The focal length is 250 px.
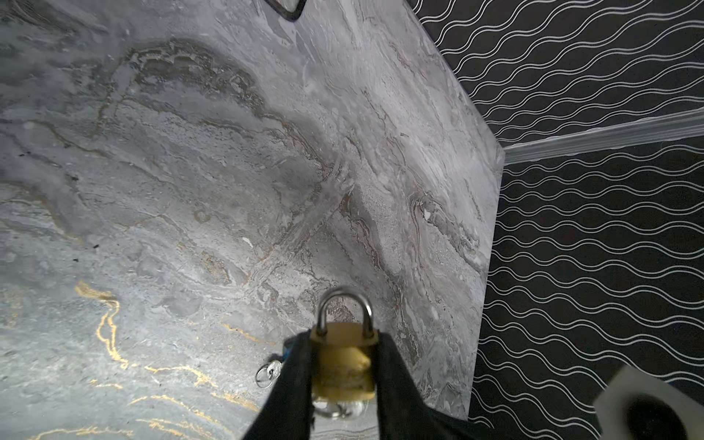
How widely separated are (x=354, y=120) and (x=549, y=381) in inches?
24.33

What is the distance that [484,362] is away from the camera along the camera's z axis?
23.38 inches

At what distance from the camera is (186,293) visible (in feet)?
0.755

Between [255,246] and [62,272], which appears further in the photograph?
[255,246]

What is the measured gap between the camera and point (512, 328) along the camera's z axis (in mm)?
581

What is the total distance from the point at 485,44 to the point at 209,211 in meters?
0.597

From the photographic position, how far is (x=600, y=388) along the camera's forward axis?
0.447 metres

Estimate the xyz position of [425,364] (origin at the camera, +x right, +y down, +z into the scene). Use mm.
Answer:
(146, 272, 452)

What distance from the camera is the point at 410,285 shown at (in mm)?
432

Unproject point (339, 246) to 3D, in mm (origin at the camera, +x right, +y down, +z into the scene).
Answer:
(-9, 53, 340)

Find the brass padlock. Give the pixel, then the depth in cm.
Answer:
(341, 366), 7.6 cm

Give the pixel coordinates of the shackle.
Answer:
(345, 292)

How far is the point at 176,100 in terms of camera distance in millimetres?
230

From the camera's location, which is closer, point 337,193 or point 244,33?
point 244,33

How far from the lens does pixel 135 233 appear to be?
20.9 cm

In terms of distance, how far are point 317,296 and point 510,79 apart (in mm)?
610

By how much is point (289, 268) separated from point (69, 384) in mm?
186

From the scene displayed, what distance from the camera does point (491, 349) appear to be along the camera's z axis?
1.956 ft

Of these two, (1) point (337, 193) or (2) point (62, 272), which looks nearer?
(2) point (62, 272)
